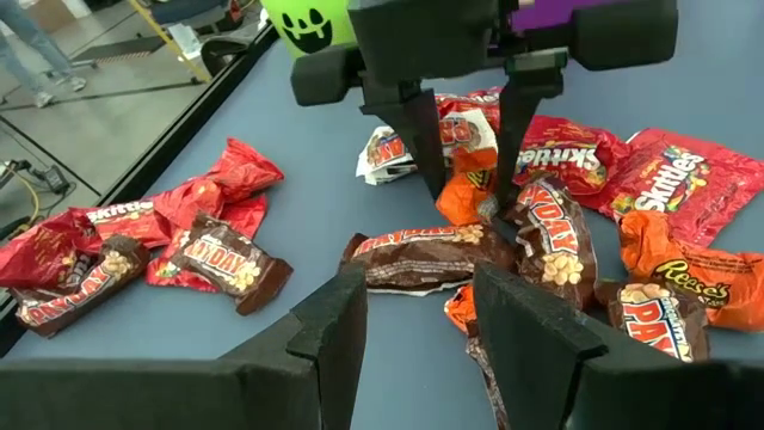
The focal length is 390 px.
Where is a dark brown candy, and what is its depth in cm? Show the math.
Pixel: (219, 255)
Endpoints: (216, 287), (248, 239)
Size in the image = √((248 − 216)² + (287 − 239)²) = 58 px
Physical size ≈ 3.5 cm
Depth = focal length × physical size ÷ size in the image = 390 × 3.5 ÷ 58 = 23.5 cm
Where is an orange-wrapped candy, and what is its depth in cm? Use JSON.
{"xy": [720, 275], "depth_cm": 16.6}
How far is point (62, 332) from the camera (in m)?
0.261
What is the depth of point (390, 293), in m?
0.219
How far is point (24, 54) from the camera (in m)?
3.441
